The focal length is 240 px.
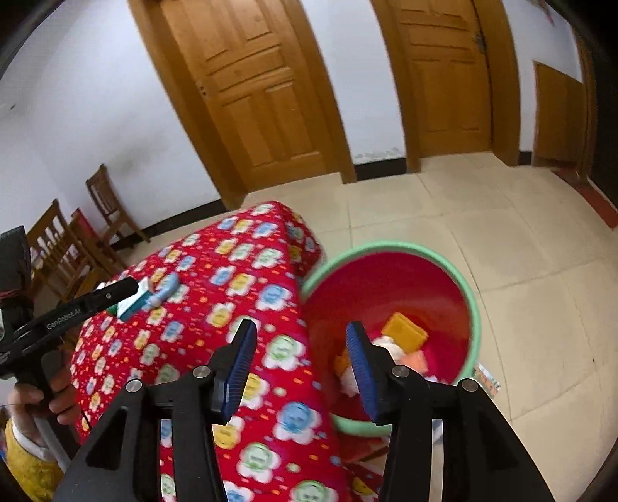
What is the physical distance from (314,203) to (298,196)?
0.580 feet

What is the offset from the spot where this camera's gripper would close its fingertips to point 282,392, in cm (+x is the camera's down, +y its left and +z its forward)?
(8.0, 2.0, 6.5)

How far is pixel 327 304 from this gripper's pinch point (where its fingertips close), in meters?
0.236

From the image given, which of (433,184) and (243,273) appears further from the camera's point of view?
(433,184)

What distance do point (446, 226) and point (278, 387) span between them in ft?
3.712

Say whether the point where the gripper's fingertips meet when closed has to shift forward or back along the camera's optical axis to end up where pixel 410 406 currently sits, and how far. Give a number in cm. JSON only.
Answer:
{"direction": "back", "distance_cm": 7.1}

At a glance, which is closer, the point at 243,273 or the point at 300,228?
the point at 243,273

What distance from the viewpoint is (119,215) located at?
5.427 feet

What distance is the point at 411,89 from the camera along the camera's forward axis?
993 mm

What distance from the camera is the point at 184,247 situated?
0.439 meters

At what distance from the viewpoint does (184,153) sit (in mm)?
1411

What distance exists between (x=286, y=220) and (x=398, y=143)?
1224 millimetres

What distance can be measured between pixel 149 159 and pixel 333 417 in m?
1.974

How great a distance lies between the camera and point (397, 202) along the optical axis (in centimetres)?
124.3

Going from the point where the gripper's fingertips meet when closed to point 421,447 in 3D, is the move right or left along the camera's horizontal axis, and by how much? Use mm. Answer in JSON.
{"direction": "right", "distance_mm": 30}

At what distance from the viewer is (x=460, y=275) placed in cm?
24.1

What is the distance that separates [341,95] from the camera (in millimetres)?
1091

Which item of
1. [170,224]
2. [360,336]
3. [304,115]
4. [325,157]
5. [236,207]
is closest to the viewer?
[360,336]

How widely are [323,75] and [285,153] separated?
26.69 inches

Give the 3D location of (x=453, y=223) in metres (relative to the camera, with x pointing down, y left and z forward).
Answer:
(-0.202, -0.743, 1.010)

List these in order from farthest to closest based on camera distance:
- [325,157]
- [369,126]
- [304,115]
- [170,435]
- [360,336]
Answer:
1. [325,157]
2. [304,115]
3. [369,126]
4. [170,435]
5. [360,336]

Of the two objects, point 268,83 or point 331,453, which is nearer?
point 331,453

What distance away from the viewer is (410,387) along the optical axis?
0.067 meters

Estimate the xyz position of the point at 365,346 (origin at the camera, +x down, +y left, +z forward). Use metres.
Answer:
(0.034, -0.025, 0.093)

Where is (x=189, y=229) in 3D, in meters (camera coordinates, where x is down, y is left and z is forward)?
(-0.288, 0.949, 1.808)

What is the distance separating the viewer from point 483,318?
26.11 inches

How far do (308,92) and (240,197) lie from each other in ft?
3.132
